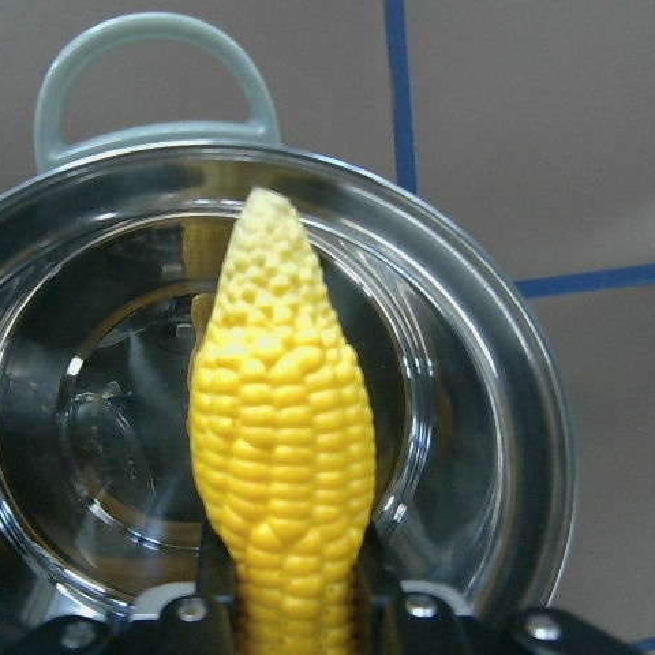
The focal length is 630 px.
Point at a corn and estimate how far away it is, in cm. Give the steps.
Position in the image: (280, 416)
Edges: (188, 422), (371, 419)
Size in pixels = √((371 − 188)² + (422 − 419)²) = 183 px
True size ≈ 3.9 cm
Depth = focal length × true size ÷ size in pixels = 630 × 3.9 ÷ 183 = 13.4 cm
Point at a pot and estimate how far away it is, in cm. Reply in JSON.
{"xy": [7, 487], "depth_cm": 27.0}
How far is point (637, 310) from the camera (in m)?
0.34
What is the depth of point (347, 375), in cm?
13.0
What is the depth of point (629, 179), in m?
0.32
